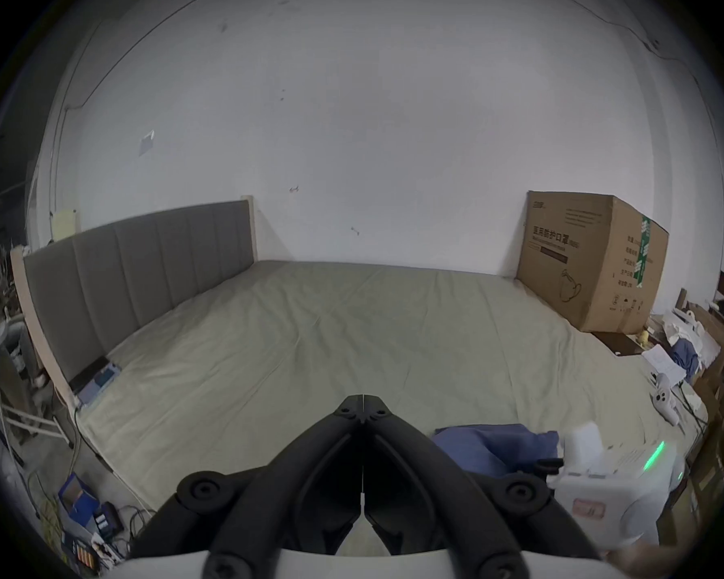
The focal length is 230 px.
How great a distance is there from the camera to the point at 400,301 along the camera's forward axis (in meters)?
0.759

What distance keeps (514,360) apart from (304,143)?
128.4cm

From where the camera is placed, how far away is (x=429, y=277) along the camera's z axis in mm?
1018

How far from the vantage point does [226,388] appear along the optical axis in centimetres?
36.3

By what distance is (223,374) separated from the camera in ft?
1.293

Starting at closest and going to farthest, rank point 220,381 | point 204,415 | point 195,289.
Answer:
point 204,415 → point 220,381 → point 195,289

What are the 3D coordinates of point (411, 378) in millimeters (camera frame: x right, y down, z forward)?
(96, 173, 418)

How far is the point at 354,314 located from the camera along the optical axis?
0.666 meters

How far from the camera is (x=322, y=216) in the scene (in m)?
1.169

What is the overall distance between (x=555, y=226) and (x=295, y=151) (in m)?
1.313

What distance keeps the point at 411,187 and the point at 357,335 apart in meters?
0.839

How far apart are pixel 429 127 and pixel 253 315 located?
1.137 meters

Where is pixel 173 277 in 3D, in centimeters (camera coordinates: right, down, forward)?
(-68.7, -5.0, 66.0)

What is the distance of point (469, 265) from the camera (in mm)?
1161

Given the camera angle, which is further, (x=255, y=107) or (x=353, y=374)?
(x=255, y=107)

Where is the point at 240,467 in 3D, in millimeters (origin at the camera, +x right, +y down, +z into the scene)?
(-168, 241, 223)

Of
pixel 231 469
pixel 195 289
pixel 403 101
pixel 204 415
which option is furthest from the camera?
pixel 403 101

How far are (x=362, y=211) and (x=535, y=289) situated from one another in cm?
95.8

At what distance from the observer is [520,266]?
1.096 m

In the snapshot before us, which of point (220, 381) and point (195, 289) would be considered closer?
point (220, 381)

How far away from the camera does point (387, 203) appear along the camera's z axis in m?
1.105

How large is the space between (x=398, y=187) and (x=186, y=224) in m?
0.963

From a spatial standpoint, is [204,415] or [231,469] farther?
[204,415]
